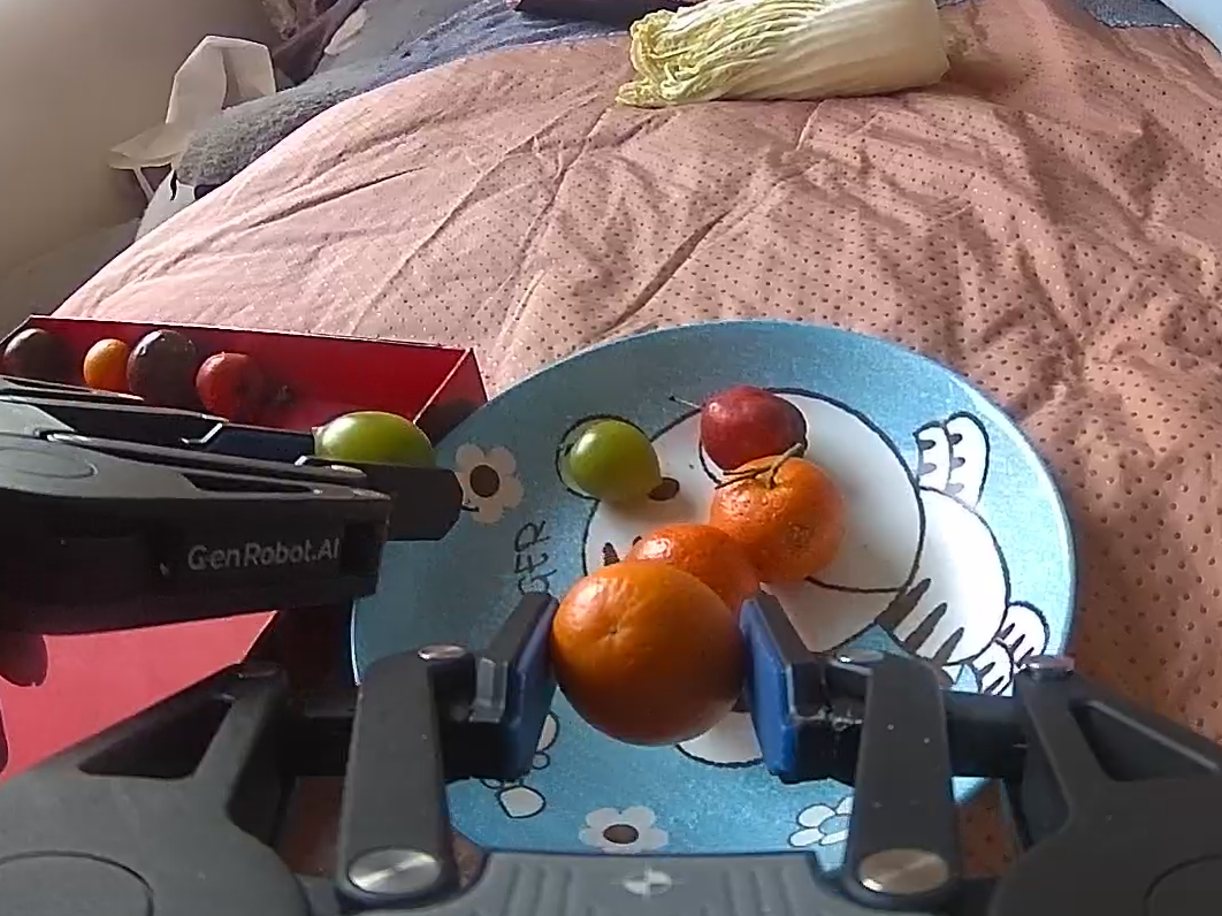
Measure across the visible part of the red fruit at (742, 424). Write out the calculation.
Real size: about 3.2 cm
Edges: (701, 438), (796, 408)
Apparent size = sqrt((796 - 701)^2 + (438 - 408)^2) = 100 px
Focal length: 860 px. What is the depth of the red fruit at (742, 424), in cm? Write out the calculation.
Distance from the camera = focal length * real size / apparent size = 860 * 3.2 / 100 = 27.5 cm
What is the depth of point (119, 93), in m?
1.25
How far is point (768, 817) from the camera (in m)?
0.19
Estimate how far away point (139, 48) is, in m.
1.27
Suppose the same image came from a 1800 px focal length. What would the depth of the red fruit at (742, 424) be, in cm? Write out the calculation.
Distance from the camera = focal length * real size / apparent size = 1800 * 3.2 / 100 = 57.6 cm
